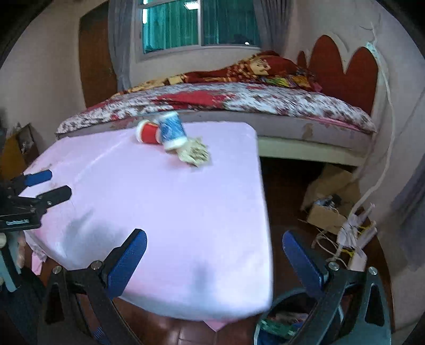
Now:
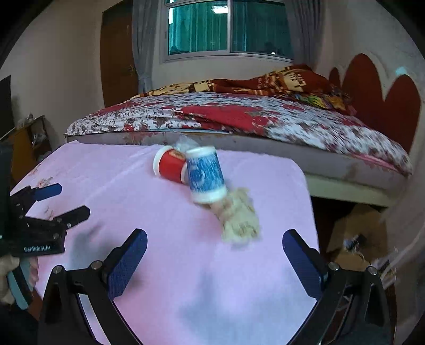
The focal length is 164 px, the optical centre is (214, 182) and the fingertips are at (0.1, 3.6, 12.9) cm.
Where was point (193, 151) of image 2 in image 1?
[162, 115]
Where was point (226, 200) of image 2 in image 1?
[186, 142]
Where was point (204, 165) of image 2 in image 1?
[170, 122]
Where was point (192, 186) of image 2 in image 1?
[163, 139]
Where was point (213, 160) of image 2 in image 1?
[177, 119]
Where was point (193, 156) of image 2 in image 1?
[162, 117]
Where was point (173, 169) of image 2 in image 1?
[150, 133]
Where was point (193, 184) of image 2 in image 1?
[163, 137]
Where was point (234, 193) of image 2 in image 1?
[192, 139]
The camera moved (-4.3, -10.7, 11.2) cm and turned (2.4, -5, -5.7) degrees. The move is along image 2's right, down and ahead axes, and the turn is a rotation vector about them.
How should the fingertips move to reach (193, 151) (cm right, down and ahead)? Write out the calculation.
In image 1: (162, 115)
Lens distortion: too large to triangulate
Depth ≈ 26.4 cm
Right of the camera = (x − centre x) × depth / focal length = (193 − 214) × 26.4 / 164 = -3.4 cm
Down from the camera = (y − centre y) × depth / focal length = (151 − 182) × 26.4 / 164 = -5.0 cm
From the fingertips = (right, down, depth) − fingertips = (-3.4, -5.0, 26.4) − (0.1, 3.6, 12.9) = (-3.5, -8.6, 13.5) cm
Between the fingers? no
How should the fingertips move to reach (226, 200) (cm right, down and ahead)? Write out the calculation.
In image 1: (186, 142)
Lens distortion: small
Without the rotation = (186, 142) rotated by (-2.4, 5, 5.7) degrees = (204, 148)
Shift in y = 148 − 200 = -52 px
Pixels from centre = 148 − 182 = -34 px
Depth = (focal length × move down − pixels from centre × move ahead) / shift = (164 × (-10.7) − (-34) × 11.2) / (-52) = (-1754.8 − (-380.8)) / (-52) = -1374 / (-52) = 26.4 cm
Right of the camera = (x − centre x) × depth / focal length = (226 − 214) × 26.4 / 164 = 1.9 cm
Down from the camera = (y − centre y) × depth / focal length = (200 − 182) × 26.4 / 164 = 2.9 cm
From the fingertips = (right, down, depth) − fingertips = (1.9, 2.9, 26.4) − (0.1, 3.6, 12.9) = (1.8, -0.7, 13.5) cm
Between the fingers? no
